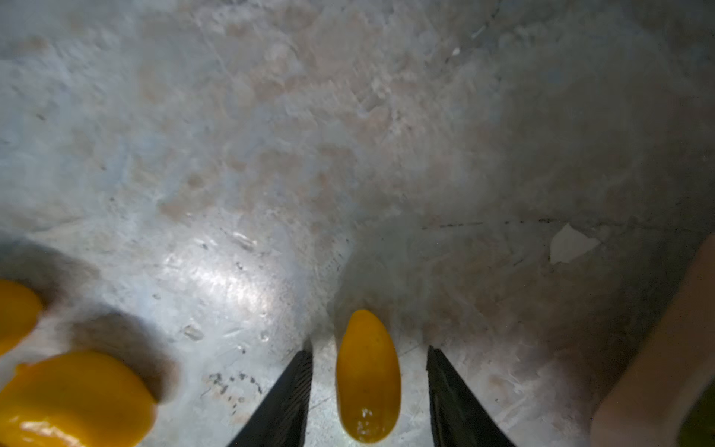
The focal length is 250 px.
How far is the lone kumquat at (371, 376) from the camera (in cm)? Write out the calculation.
Actual span ≈ 2.1 cm
Opposite edges: (336, 378), (400, 375)
Apparent span = √((400 − 336)² + (378 − 375)²) = 64 px
Depth = focal length × actual span / apparent span = 250 × 2.1 / 64 = 8.2 cm
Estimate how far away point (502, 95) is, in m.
0.08
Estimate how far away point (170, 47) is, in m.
0.07
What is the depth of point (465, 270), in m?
0.10
